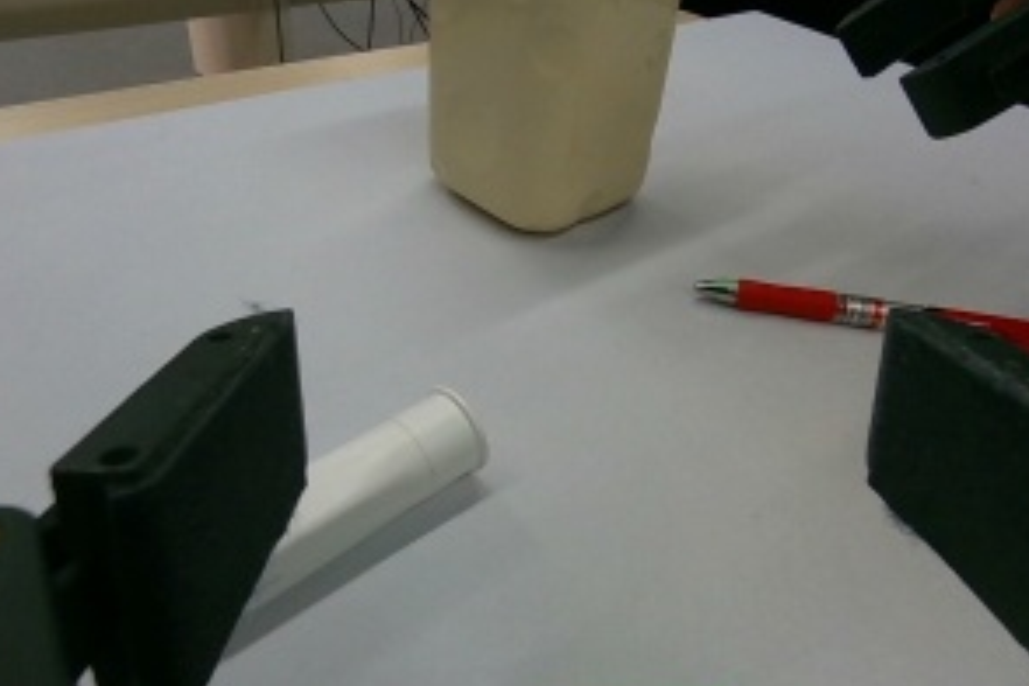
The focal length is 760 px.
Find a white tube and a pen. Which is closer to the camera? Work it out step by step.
White tube: pixel (390, 467), depth ~ 19.9 cm
Pen: pixel (855, 309), depth ~ 29.9 cm
Depths: 19.9 < 29.9
Answer: white tube
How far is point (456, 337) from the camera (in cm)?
27.7
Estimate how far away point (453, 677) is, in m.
0.18
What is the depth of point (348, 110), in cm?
43.2
